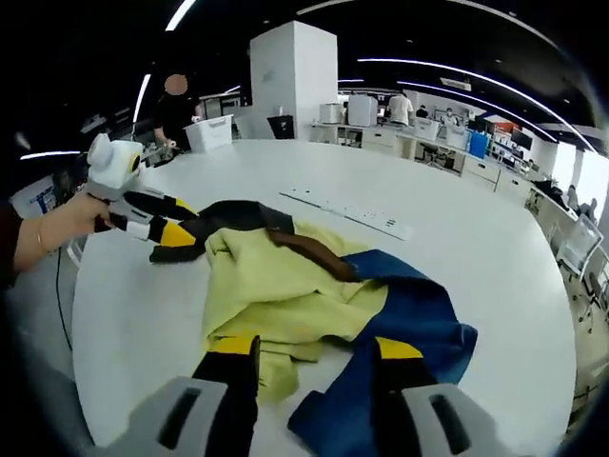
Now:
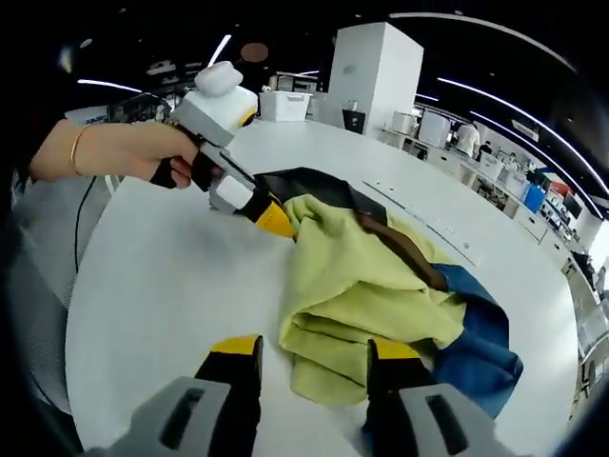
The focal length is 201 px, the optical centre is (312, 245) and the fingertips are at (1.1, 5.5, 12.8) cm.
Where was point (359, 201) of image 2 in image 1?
[268, 218]
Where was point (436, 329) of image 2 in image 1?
[338, 325]
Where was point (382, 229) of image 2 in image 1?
[290, 239]
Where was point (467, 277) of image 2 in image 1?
[384, 259]
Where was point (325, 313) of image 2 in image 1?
[230, 334]
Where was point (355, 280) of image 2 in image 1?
[247, 302]
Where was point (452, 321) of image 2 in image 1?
[361, 311]
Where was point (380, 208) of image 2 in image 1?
[287, 219]
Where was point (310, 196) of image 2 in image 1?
[224, 229]
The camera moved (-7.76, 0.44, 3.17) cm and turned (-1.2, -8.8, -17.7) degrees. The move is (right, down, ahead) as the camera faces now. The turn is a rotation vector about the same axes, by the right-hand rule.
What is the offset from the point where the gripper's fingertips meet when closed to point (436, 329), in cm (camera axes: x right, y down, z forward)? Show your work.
In image 1: (338, 325)
Lens distortion: too large to triangulate
Depth ≈ 13.4 cm
Right of the camera ≈ 10.3 cm
Down from the camera ≈ 7.1 cm
From the fingertips = (right, down, depth) - fingertips = (10.3, 7.1, 13.4) - (1.1, 5.5, 12.8) = (9.2, 1.6, 0.6) cm
If I closed now, would that point be between the fingertips? no
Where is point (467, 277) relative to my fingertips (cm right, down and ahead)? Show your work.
In image 1: (384, 259)
Lens distortion: too large to triangulate
Depth ≈ 19.1 cm
Right of the camera ≈ 19.1 cm
Down from the camera ≈ 4.0 cm
From the fingertips = (right, down, depth) - fingertips = (19.1, 4.0, 19.1) - (1.1, 5.5, 12.8) = (18.0, -1.5, 6.3) cm
If I closed now, would that point be between the fingertips? no
